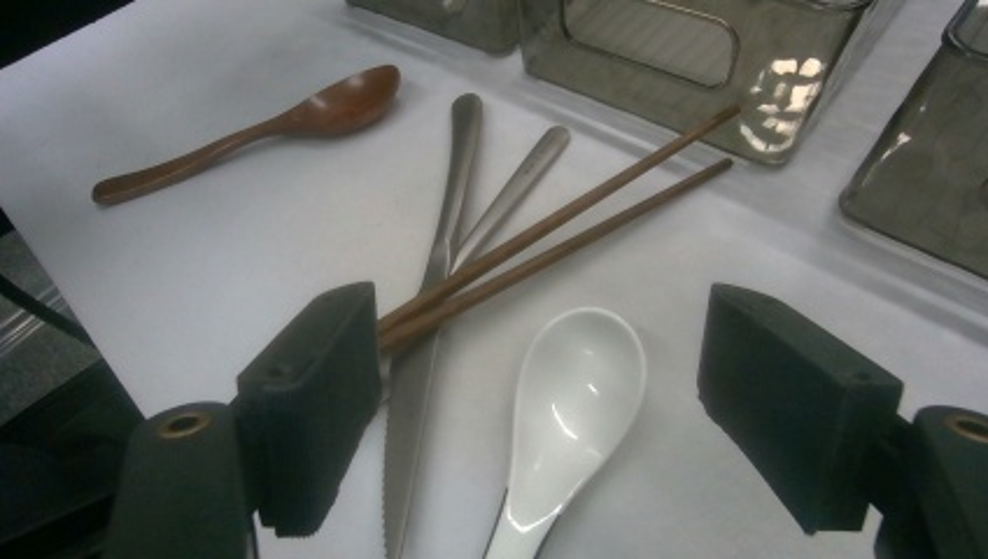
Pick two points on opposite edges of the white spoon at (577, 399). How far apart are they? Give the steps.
Real size ≈ 6.9 cm
Endpoints: (556, 518), (595, 308)
Size in the image = √((595 − 556)² + (518 − 308)²) = 214 px
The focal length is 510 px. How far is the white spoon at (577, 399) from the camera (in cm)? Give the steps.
Depth = focal length × real size / size in the image = 510 × 6.9 / 214 = 16.4 cm
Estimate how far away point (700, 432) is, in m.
0.174
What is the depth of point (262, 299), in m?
0.231
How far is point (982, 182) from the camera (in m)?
0.162
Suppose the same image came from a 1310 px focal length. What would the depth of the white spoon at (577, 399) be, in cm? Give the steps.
Depth = focal length × real size / size in the image = 1310 × 6.9 / 214 = 42.2 cm
